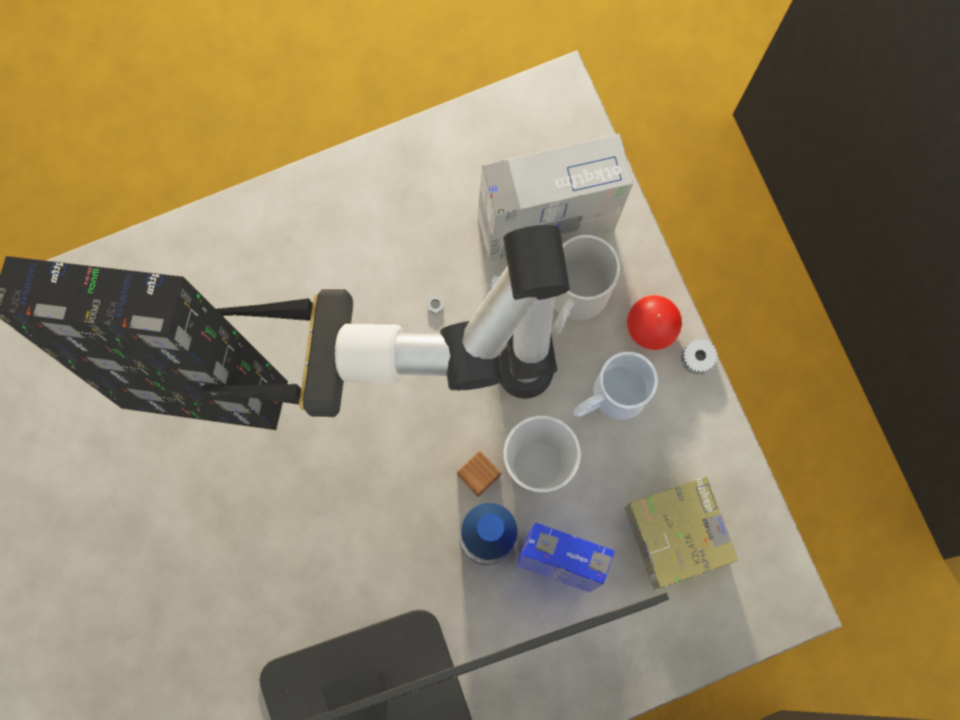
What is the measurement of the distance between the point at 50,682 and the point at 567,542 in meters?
0.631

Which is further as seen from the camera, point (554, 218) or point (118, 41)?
point (118, 41)

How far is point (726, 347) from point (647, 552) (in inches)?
32.73

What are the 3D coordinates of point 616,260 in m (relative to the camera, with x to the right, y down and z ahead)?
(0.159, -0.116, 1.945)

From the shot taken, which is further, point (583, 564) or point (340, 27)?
point (340, 27)

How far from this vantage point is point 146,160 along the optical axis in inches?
107.78

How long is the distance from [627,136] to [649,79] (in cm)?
10.7

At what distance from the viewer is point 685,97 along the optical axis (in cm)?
278.5

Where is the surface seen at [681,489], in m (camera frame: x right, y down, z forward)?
(0.235, 0.151, 1.951)

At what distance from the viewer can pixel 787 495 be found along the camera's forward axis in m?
2.662

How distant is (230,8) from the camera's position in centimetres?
279.2

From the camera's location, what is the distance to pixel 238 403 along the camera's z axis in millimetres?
1682

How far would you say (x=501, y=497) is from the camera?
200.0 centimetres

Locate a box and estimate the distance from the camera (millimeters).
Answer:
(565, 558), 1824 millimeters

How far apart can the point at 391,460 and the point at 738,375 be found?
0.873 meters

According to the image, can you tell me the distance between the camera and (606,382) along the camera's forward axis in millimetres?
2027

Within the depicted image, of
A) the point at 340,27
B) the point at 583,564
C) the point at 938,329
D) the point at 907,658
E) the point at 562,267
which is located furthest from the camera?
the point at 340,27

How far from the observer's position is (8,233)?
2.708m

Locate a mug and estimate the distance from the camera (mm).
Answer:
(622, 387), 2026 mm
